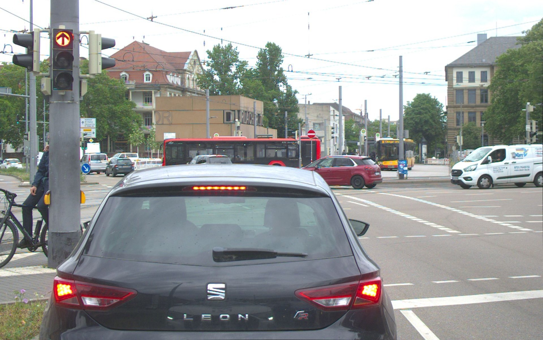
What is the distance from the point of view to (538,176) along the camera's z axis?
4443 centimetres

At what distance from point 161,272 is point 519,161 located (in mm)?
41600

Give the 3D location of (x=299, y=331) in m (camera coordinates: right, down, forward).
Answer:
(0.13, 0.70, 4.18)

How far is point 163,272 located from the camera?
14.3 feet

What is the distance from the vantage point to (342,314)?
169 inches

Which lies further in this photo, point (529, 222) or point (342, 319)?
point (529, 222)

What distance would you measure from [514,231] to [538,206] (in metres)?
8.74

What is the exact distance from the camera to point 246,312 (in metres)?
4.19

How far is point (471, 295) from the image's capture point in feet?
36.1

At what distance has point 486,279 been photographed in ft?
40.9

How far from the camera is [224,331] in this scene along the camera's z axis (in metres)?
4.14

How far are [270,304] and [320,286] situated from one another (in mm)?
248

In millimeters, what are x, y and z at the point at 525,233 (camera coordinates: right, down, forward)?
(5397, 1409, 20438)

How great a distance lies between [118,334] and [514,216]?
2274 cm

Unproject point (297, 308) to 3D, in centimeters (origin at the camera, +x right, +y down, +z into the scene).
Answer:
(12, 61, 422)

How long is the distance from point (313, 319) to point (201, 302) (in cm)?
50

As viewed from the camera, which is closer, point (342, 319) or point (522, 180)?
point (342, 319)

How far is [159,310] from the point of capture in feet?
13.7

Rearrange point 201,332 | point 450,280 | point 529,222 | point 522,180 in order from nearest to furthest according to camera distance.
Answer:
point 201,332 < point 450,280 < point 529,222 < point 522,180

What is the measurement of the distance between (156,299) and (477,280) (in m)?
8.73

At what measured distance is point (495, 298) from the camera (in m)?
10.8

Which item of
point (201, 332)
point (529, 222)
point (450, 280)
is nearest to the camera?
point (201, 332)

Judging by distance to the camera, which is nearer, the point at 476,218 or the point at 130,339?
the point at 130,339
